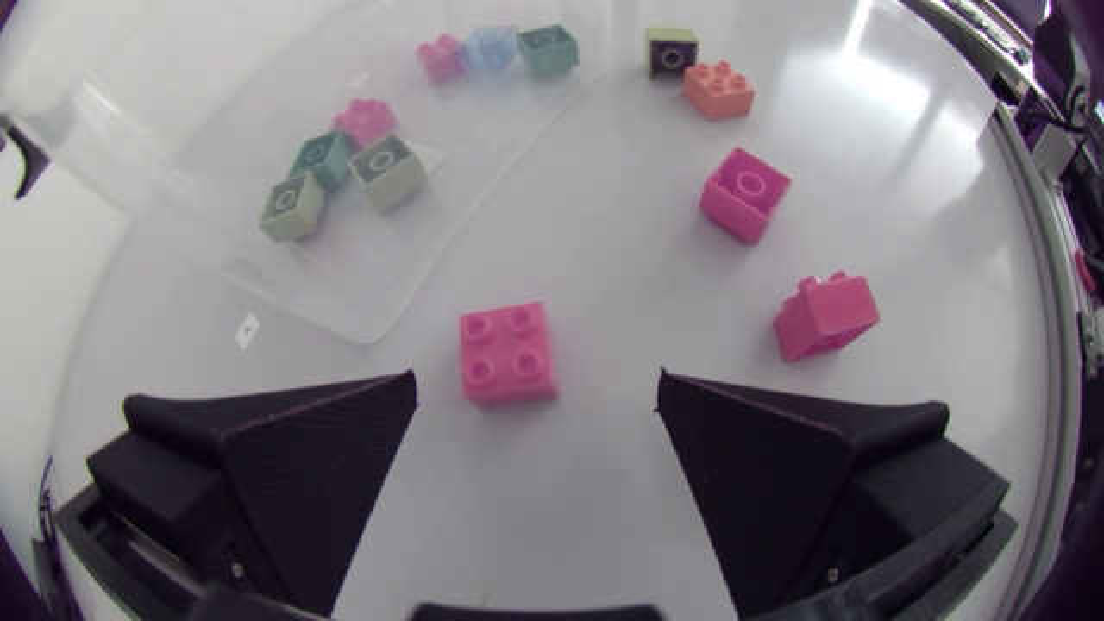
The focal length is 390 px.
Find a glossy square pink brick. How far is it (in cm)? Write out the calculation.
Position in the image: (508, 370)
Edges: (497, 308), (512, 400)
Apparent span = √((512 − 497)² + (400 − 308)²) = 93 px
Real span ≈ 3.3 cm
Depth = focal length × real span ÷ apparent span = 390 × 3.3 ÷ 93 = 13.8 cm
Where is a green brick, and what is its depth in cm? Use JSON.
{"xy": [545, 43], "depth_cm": 21.5}
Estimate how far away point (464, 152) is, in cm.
20.9
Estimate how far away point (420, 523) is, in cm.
12.3
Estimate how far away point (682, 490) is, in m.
0.116
